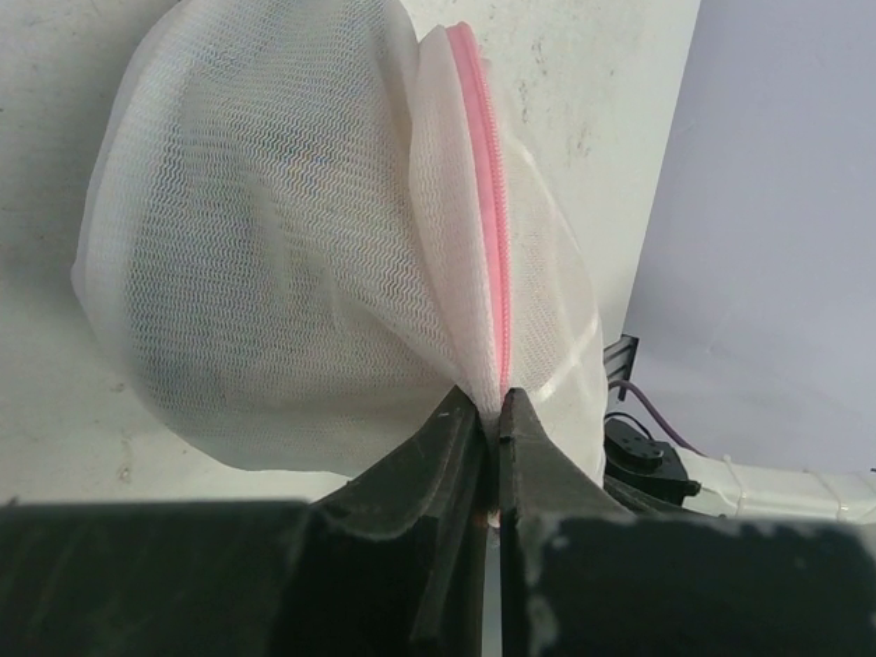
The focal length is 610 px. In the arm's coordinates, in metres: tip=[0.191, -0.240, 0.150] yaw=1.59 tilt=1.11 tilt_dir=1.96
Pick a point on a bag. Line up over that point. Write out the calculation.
Bag: pixel (330, 271)
Where the gripper would land: (137, 273)
Error right in the picture: about -0.006 m, ignoring height (the point only appears right of the landing spot because of the viewpoint)
Error up in the picture: about 0.028 m
Picture right, in the arm's axes = (cos(yaw), sin(yaw)) = (cos(1.59), sin(1.59)) = (-0.019, 1.000)
Picture up, in the arm's axes = (-sin(yaw), cos(yaw)) = (-1.000, -0.019)
Move = error right * picture right + error up * picture up = -0.006 * (-0.019, 1.000) + 0.028 * (-1.000, -0.019) = (-0.028, -0.007) m
New position = tip + move = (0.191, -0.240) + (-0.028, -0.007) = (0.163, -0.247) m
Length of the move = sqrt((-0.028)^2 + (-0.007)^2) = 0.029 m
Lined up to begin with (within 0.02 m)? 0.029 >= 0.02, so no
